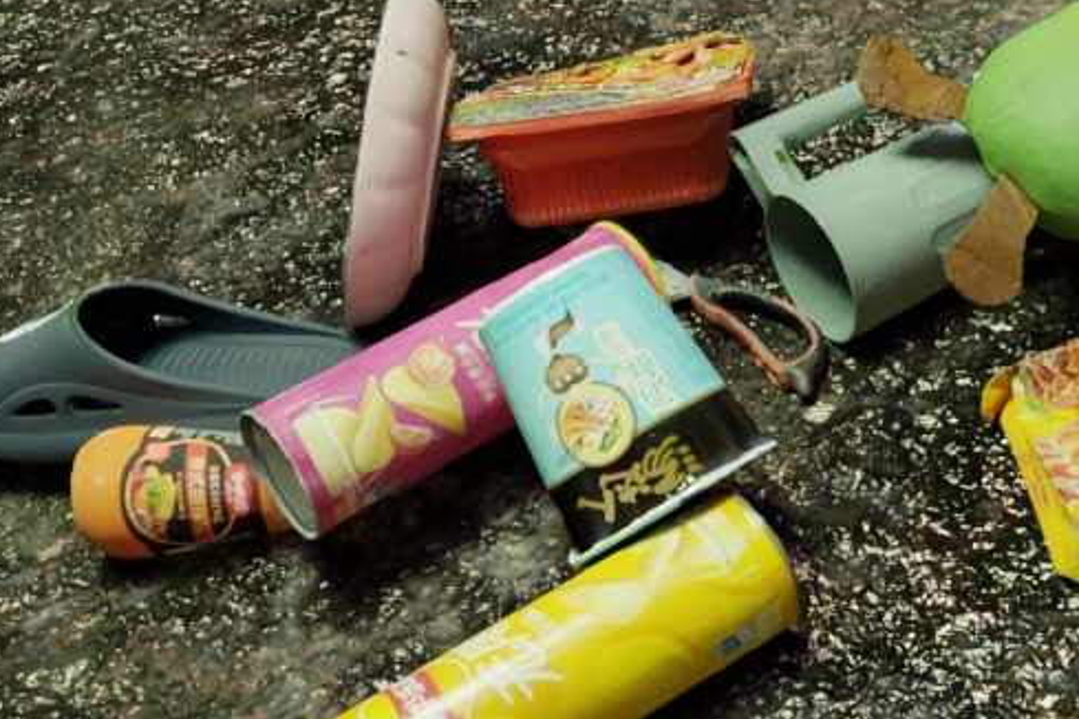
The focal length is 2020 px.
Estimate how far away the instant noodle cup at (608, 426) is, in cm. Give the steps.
Edge pixels: (531, 282), (677, 509)
Physical size across the view: about 12.3 cm
Size in the image = sqrt((677 - 531)^2 + (509 - 282)^2) = 270 px
Distance = focal length * physical size / size in the image = 2020 * 12.3 / 270 = 92.0 cm
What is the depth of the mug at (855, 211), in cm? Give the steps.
Edge pixels: (819, 95), (922, 301)
Physical size across the view: about 11.8 cm
Size in the image = sqrt((922 - 819)^2 + (301 - 95)^2) = 230 px
Distance = focal length * physical size / size in the image = 2020 * 11.8 / 230 = 103.6 cm
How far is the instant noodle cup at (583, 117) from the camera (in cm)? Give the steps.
Edge pixels: (449, 135), (754, 63)
Physical size across the view: about 17.4 cm
Size in the image = sqrt((754 - 449)^2 + (135 - 63)^2) = 313 px
Distance = focal length * physical size / size in the image = 2020 * 17.4 / 313 = 112.3 cm
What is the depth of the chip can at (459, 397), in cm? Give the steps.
Edge pixels: (265, 482), (656, 266)
Physical size across the view: about 21.8 cm
Size in the image = sqrt((656 - 265)^2 + (482 - 266)^2) = 447 px
Distance = focal length * physical size / size in the image = 2020 * 21.8 / 447 = 98.5 cm
